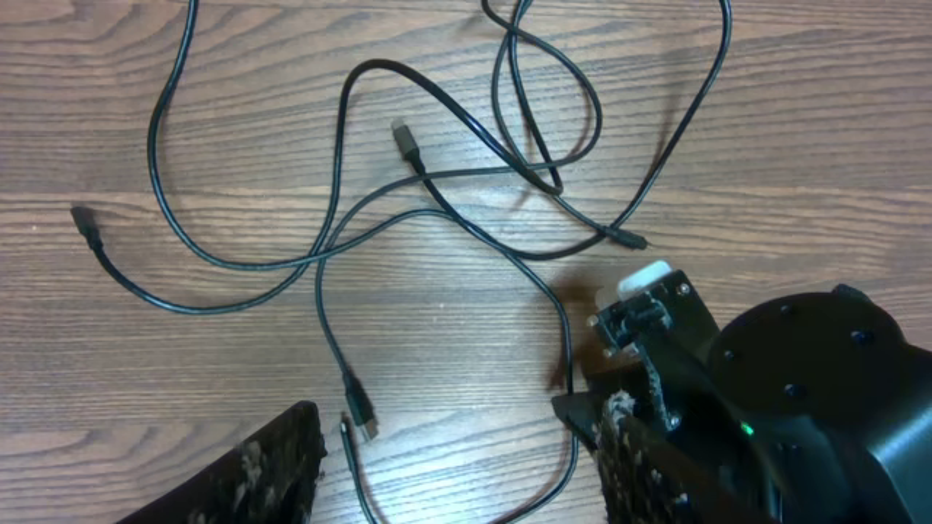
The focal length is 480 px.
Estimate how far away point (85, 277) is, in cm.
31.6
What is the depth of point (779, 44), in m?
0.36
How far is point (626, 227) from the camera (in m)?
0.35
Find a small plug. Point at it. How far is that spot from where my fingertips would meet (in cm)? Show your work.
Where the fingertips would meet: pixel (462, 430), depth ≈ 9.5 cm
Small plug: pixel (357, 399), depth ≈ 33.2 cm
Ahead = object depth - fingertip depth = 33.2 - 9.5 = 23.7 cm
Right of the fingertips ≈ -7.6 cm
Down from the fingertips ≈ 6.2 cm
Total distance = √(ahead² + right² + down²) = √(23.7² + (-7.6)² + 6.2²) = 25.6 cm
